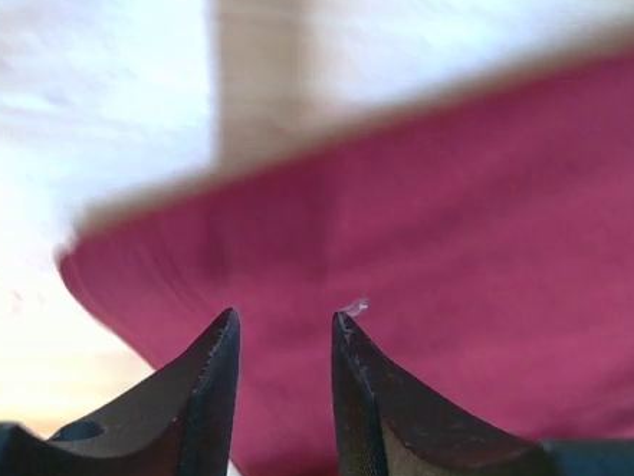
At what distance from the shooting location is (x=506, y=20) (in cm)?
12.6

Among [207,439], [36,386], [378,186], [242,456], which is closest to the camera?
[207,439]

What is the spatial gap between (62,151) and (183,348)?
74 millimetres

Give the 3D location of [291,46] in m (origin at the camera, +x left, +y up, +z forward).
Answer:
(0.006, 0.043, 0.127)

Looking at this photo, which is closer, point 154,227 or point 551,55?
point 551,55

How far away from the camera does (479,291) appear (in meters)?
0.173

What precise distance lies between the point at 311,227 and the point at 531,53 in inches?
2.71

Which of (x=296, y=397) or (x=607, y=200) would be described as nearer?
(x=607, y=200)

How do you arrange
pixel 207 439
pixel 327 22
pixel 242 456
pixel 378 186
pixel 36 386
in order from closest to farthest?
pixel 207 439 → pixel 327 22 → pixel 378 186 → pixel 36 386 → pixel 242 456

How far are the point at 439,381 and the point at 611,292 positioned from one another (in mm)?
61

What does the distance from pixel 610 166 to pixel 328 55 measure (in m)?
0.079

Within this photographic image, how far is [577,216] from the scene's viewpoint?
15.7 centimetres

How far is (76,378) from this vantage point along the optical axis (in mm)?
192

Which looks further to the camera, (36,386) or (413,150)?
(36,386)

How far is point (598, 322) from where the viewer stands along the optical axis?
0.181 metres

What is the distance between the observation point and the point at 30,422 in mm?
206

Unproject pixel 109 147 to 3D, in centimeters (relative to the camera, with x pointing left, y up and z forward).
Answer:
(5.3, 2.3, 14.0)

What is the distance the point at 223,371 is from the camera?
105 millimetres

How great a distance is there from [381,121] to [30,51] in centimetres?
8.4

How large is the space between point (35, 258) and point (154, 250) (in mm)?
36

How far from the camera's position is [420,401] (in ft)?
0.291

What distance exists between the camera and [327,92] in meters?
0.134

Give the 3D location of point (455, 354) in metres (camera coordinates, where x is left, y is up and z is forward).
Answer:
(-0.046, -0.039, 0.188)
